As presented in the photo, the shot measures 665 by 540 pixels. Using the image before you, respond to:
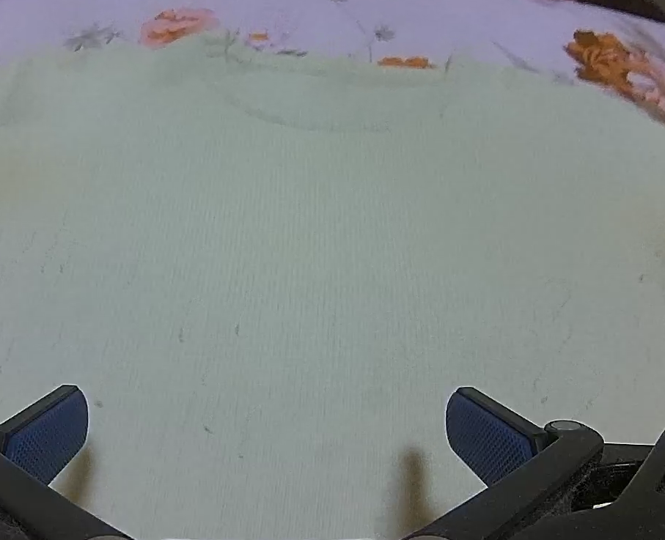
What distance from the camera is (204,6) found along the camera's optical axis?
1.296ft

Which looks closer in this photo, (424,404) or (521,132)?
(424,404)

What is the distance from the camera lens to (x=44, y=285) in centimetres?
21.8

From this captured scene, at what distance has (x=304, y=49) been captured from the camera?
0.361 m

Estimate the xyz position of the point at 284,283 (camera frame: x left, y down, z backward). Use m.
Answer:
(0.020, 0.006, -0.231)

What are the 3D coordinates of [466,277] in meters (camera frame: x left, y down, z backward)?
(-0.060, 0.003, -0.243)

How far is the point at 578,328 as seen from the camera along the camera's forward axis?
23.0 centimetres

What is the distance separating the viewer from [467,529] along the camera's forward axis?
0.227 feet

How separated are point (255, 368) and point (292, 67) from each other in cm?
21.9

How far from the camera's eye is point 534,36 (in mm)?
417

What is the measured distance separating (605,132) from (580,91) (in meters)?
0.049

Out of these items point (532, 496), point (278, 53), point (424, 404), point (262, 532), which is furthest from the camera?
point (278, 53)

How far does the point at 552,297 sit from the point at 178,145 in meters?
0.205

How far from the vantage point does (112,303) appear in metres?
0.217

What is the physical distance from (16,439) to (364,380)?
0.134 metres

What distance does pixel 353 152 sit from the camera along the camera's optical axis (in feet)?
0.957

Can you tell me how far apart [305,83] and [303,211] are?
116mm

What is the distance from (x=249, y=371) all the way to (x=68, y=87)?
0.237 metres

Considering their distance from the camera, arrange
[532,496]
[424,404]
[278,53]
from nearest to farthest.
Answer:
[532,496] → [424,404] → [278,53]

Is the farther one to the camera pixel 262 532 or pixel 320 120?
pixel 320 120

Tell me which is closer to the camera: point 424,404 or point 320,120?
point 424,404

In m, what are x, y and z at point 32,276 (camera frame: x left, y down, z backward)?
(0.133, 0.003, -0.220)

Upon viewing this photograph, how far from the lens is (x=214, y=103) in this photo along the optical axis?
0.312 m
